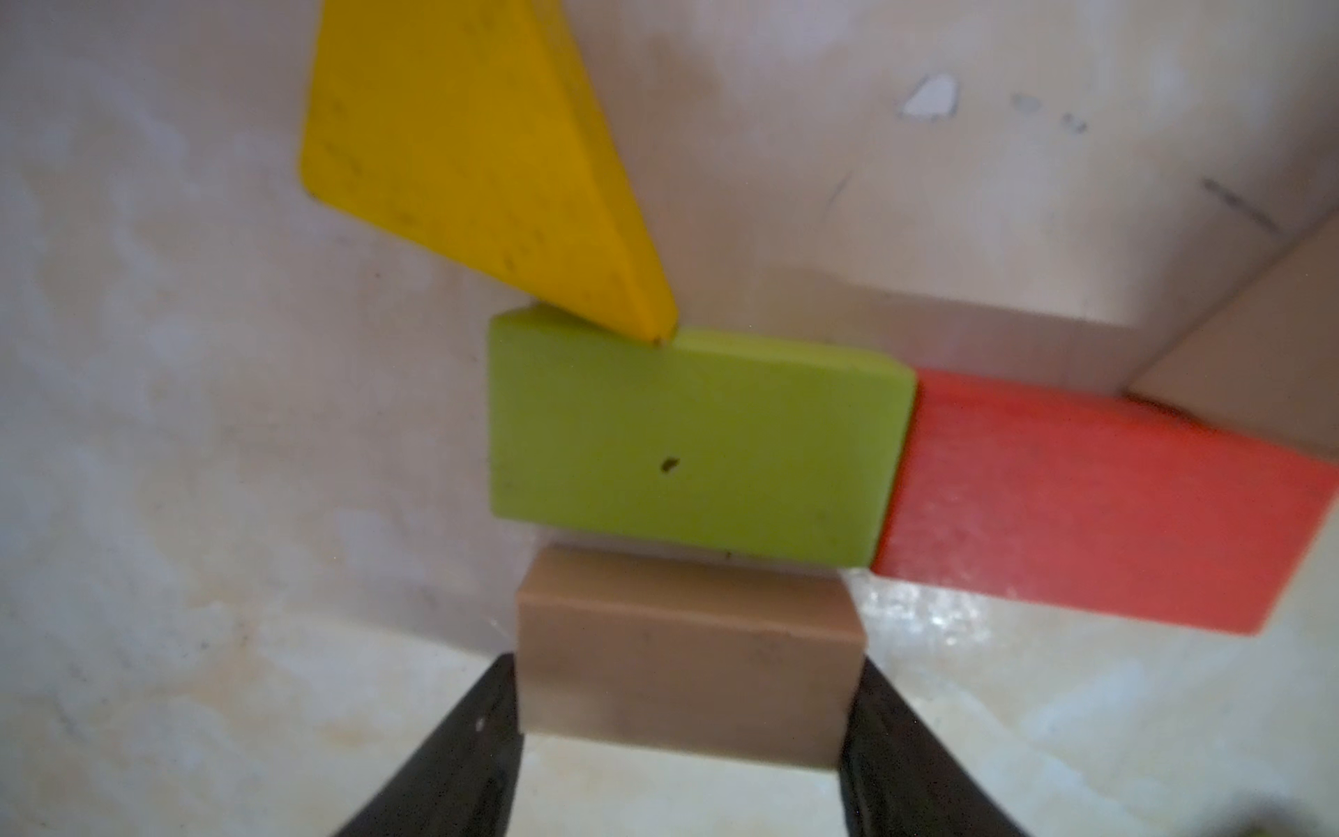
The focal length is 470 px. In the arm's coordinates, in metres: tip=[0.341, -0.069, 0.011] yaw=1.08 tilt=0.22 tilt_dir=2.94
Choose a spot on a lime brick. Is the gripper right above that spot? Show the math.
Lime brick: pixel (688, 448)
Spot straight below the gripper: (677, 680)
Error right in the picture ≈ 0.004 m
Error up in the picture ≈ 0.051 m
Picture right, in the arm's axes = (cos(yaw), sin(yaw)) = (cos(1.08), sin(1.08)) = (0.471, 0.882)
Picture up, in the arm's axes = (-sin(yaw), cos(yaw)) = (-0.882, 0.471)
Move = error right × picture right + error up × picture up = 0.004 × (0.471, 0.882) + 0.051 × (-0.882, 0.471) = (-0.043, 0.028) m
Goal = tip + move = (0.341, -0.069) + (-0.043, 0.028) = (0.298, -0.041) m
Length of the move = √((-0.043)² + 0.028²) = 0.051 m
Lined up (within 0.02 m)? 0.051 ≥ 0.02, so no
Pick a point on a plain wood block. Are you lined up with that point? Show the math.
Plain wood block: pixel (688, 638)
Spot straight below the gripper: (677, 680)
Error right in the picture ≈ 0.003 m
Error up in the picture ≈ 0.018 m
Picture right, in the arm's axes = (cos(yaw), sin(yaw)) = (cos(1.08), sin(1.08)) = (0.471, 0.882)
Picture up, in the arm's axes = (-sin(yaw), cos(yaw)) = (-0.882, 0.471)
Move = error right × picture right + error up × picture up = 0.003 × (0.471, 0.882) + 0.018 × (-0.882, 0.471) = (-0.014, 0.011) m
Goal = tip + move = (0.341, -0.069) + (-0.014, 0.011) = (0.327, -0.058) m
Length of the move = √((-0.014)² + 0.011²) = 0.018 m
Lined up (within 0.02 m)? 0.018 < 0.02, so yes
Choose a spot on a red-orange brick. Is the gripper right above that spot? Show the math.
Red-orange brick: pixel (1088, 501)
Spot straight below the gripper: (677, 680)
Error right in the picture ≈ 0.060 m
Error up in the picture ≈ 0.045 m
Picture right, in the arm's axes = (cos(yaw), sin(yaw)) = (cos(1.08), sin(1.08)) = (0.471, 0.882)
Picture up, in the arm's axes = (-sin(yaw), cos(yaw)) = (-0.882, 0.471)
Move = error right × picture right + error up × picture up = 0.060 × (0.471, 0.882) + 0.045 × (-0.882, 0.471) = (-0.011, 0.074) m
Goal = tip + move = (0.341, -0.069) + (-0.011, 0.074) = (0.330, 0.005) m
Length of the move = √((-0.011)² + 0.074²) = 0.075 m
Lined up (within 0.02 m)? 0.075 ≥ 0.02, so no
